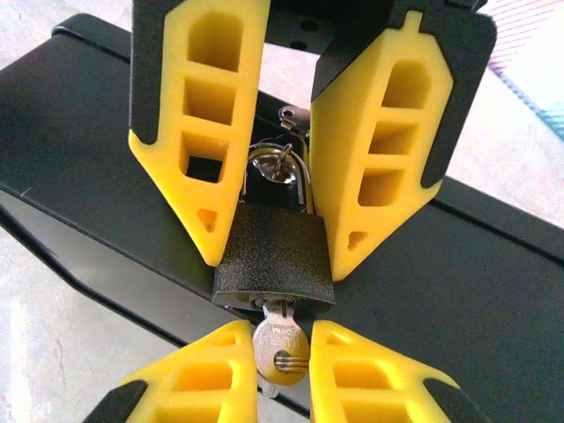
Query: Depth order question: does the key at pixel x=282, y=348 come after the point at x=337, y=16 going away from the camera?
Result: no
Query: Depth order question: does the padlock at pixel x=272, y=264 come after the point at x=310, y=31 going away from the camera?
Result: no
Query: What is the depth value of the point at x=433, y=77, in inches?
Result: Looks like 3.1 in.
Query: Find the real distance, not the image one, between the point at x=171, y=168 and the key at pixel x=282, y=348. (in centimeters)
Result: My estimate is 5.0 cm.
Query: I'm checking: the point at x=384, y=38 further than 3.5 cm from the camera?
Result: yes
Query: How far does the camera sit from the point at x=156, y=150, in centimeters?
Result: It's about 7.6 cm away.
